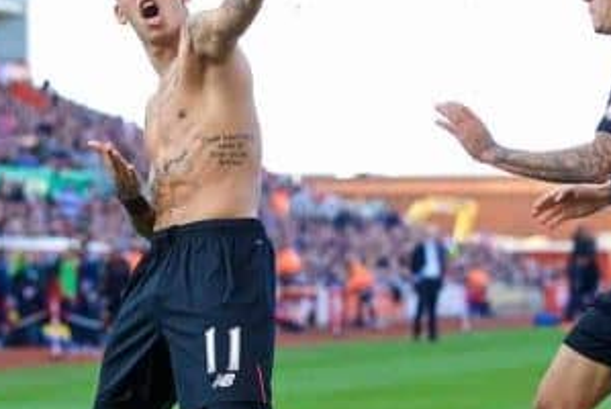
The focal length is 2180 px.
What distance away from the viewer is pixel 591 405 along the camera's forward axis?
23.7ft

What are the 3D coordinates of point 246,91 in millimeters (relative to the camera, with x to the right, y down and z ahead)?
(-192, -367, 7044)

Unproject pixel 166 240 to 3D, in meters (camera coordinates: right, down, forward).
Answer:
(-0.45, 0.12, 7.12)

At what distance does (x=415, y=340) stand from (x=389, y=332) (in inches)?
241

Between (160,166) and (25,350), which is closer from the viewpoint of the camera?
(160,166)

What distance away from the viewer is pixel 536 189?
259ft

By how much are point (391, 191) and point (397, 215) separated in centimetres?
1836

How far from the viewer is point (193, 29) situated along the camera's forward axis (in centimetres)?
681

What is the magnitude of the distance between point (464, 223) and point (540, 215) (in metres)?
65.4

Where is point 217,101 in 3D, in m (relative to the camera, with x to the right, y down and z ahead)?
(-0.28, -0.33, 7.02)

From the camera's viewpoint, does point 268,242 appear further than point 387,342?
No

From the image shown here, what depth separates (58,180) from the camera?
1798 inches

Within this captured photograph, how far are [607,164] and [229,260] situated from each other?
1.25 meters

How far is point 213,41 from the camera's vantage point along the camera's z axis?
677cm

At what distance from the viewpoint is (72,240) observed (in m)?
37.9

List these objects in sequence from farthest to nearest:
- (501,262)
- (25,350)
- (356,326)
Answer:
(501,262) → (356,326) → (25,350)

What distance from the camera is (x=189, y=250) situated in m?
7.00

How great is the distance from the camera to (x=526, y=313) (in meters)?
55.6

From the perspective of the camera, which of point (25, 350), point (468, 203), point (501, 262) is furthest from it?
point (468, 203)

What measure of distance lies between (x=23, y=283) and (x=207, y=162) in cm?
2784

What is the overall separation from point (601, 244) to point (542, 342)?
35.9m

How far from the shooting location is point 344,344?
35805 mm

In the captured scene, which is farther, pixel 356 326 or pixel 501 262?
pixel 501 262
